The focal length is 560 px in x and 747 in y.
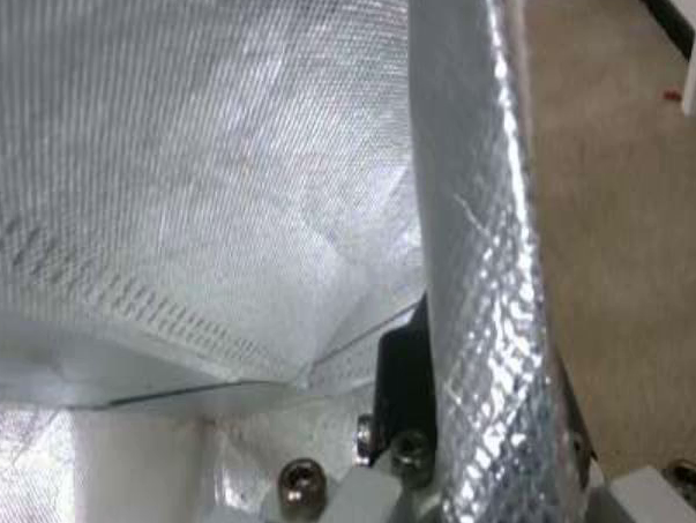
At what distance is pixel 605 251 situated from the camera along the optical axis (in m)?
0.897

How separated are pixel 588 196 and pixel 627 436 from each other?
0.383 metres

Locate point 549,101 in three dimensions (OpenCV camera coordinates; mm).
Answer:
(427, -253, 1140)

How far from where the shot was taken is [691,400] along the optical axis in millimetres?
720

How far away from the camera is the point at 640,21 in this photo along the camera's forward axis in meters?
1.247

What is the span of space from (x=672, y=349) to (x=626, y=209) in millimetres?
239

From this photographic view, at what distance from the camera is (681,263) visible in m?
0.854

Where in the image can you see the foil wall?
(488, 341)

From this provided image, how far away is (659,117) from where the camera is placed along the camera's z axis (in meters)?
1.059

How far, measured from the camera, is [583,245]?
91.2cm

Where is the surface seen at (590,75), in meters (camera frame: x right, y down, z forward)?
(0.528, -0.303, 1.168)

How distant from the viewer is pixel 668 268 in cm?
85.3

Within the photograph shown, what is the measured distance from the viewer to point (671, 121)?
3.428 ft
